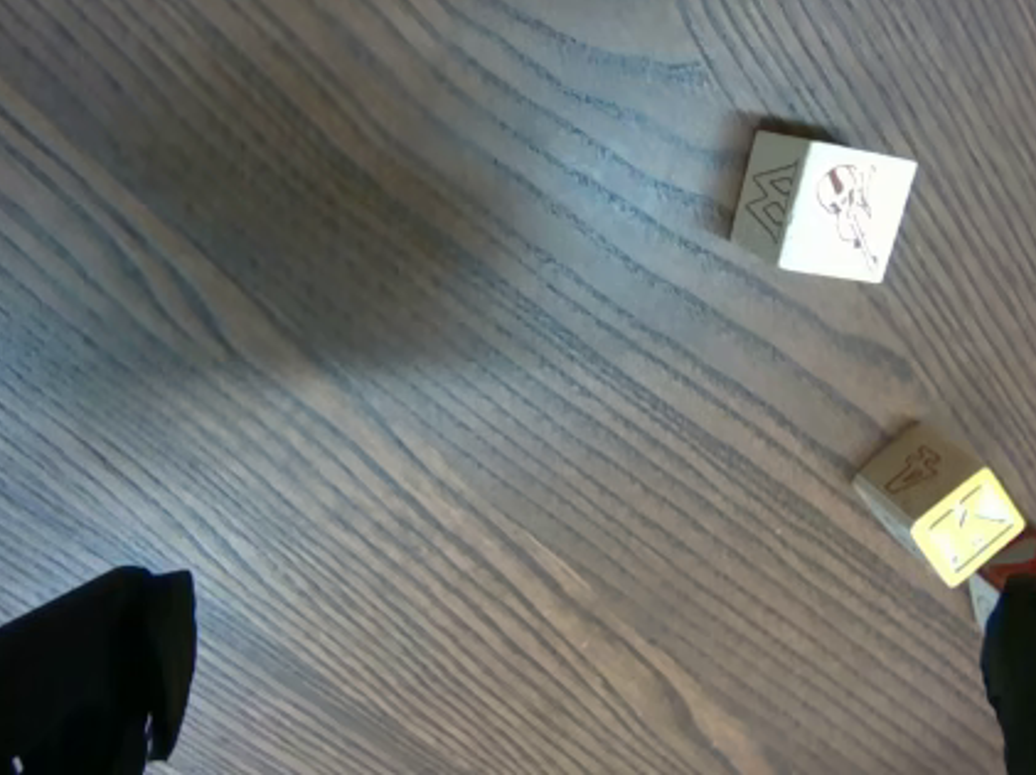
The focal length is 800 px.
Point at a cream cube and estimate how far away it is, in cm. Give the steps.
Location: (820, 207)
Endpoints: (742, 193), (898, 225)
Apparent size = √((898 - 742)² + (225 - 193)²) = 159 px
Real size ≈ 3.9 cm
Distance from the camera = focal length · real size / apparent size = 800 · 3.9 / 159 = 19.6 cm
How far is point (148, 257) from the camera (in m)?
0.187
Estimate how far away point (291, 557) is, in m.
0.219
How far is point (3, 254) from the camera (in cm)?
18.0
